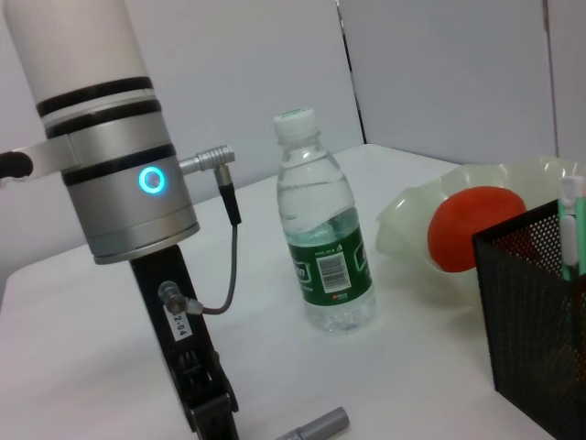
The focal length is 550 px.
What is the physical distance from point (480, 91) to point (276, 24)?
1.151 ft

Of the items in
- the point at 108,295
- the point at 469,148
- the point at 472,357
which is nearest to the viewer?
the point at 472,357

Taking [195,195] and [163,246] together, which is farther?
[195,195]

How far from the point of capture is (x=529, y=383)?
30.8 centimetres

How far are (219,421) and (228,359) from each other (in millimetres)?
140

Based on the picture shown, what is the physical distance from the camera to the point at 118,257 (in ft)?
0.938

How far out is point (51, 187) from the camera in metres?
0.819

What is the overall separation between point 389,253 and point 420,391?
0.404ft

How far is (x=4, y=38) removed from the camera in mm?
747

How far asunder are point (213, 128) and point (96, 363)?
0.465 meters

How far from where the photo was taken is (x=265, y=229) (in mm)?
709

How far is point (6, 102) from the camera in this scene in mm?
768

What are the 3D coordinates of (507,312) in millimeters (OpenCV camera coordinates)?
(112, 49, 301)

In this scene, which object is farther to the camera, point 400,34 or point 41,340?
point 400,34

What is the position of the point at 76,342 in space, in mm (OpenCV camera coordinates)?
(-220, 119, 552)

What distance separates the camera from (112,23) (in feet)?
0.896

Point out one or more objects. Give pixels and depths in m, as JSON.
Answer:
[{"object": "bottle", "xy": [324, 247], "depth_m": 0.414}, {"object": "glue", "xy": [317, 425], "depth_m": 0.341}]

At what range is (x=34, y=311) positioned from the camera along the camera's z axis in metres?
0.650
